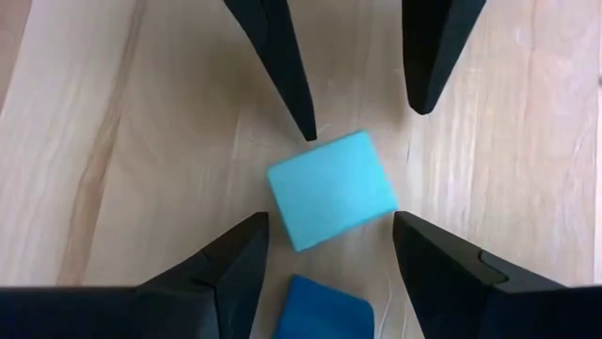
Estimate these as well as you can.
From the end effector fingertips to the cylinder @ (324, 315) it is 31 mm.
